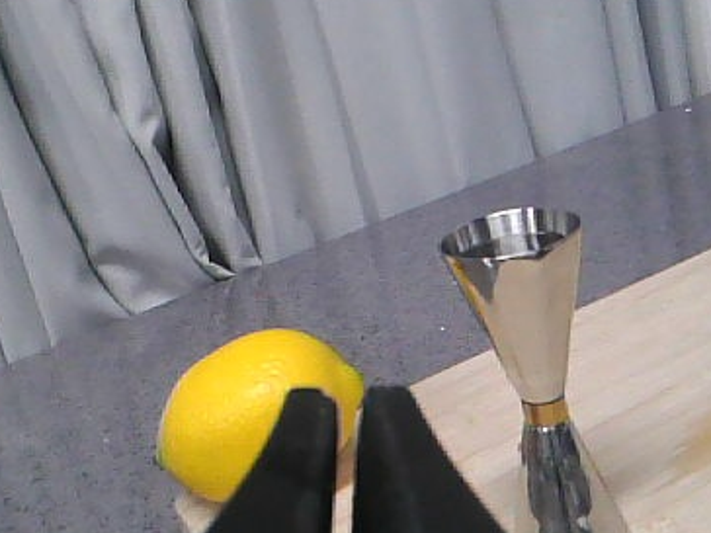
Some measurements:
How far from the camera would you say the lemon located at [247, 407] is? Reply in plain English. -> Close to 38.8 centimeters.
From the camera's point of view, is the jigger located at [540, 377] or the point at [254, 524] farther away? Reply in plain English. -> Farther: the jigger located at [540, 377]
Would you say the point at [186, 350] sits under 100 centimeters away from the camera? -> yes
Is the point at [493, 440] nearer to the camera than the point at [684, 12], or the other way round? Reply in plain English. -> Should be the point at [493, 440].
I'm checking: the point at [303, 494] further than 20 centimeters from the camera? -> no
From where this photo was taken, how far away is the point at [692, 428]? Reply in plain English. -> Depth: 39.9 centimeters.
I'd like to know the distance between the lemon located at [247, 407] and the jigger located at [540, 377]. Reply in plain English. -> 12.7 centimeters
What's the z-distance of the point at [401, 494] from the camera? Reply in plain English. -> The camera is 9.0 centimeters from the point at [401, 494].
